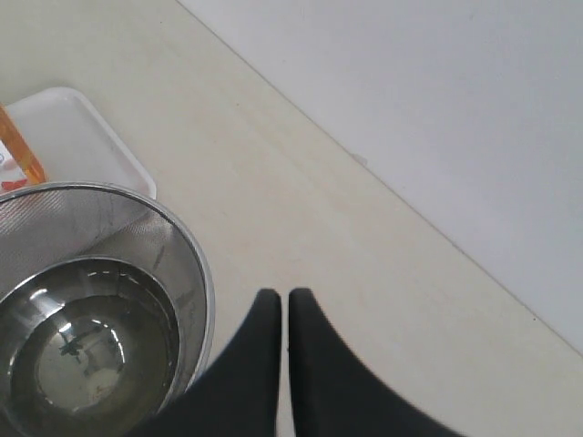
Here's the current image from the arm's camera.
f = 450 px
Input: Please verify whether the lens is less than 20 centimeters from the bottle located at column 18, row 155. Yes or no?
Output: No
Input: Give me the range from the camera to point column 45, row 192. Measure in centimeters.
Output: Point column 45, row 192 sits about 35 centimeters away.
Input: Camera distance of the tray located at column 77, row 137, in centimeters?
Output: Close to 47 centimeters.
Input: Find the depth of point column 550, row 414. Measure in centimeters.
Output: Roughly 37 centimeters.
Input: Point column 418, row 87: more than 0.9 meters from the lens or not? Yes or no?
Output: No
